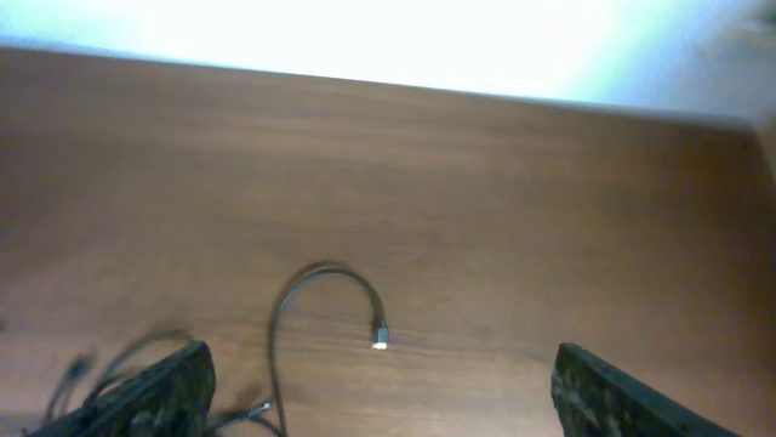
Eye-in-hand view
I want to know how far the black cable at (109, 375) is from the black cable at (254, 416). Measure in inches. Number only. 6.8
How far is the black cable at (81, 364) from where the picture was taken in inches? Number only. 17.7
